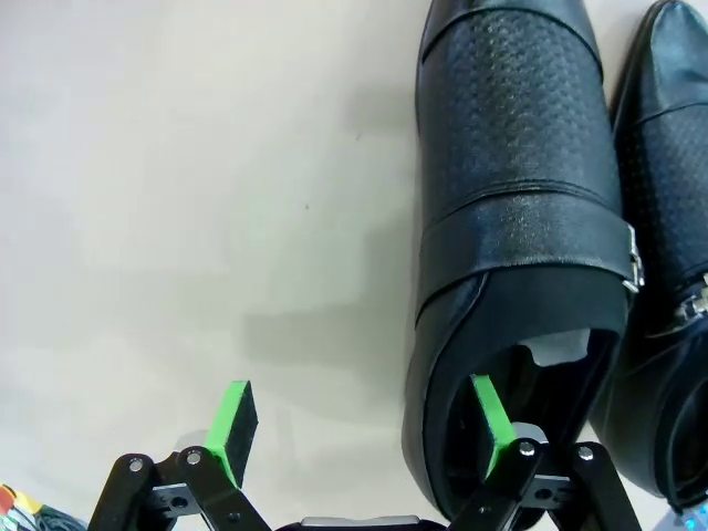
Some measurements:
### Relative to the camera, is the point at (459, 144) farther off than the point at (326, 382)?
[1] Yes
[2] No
[2]

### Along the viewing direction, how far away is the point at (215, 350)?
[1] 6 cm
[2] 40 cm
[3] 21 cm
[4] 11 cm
[3]

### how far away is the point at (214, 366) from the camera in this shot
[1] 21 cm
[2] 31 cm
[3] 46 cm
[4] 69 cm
[1]

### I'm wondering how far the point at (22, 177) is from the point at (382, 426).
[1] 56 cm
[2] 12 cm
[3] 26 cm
[3]

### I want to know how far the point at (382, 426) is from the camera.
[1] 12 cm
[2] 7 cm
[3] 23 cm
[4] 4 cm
[3]

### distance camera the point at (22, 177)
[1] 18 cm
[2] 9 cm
[1]

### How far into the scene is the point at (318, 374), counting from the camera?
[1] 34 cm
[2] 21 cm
[2]

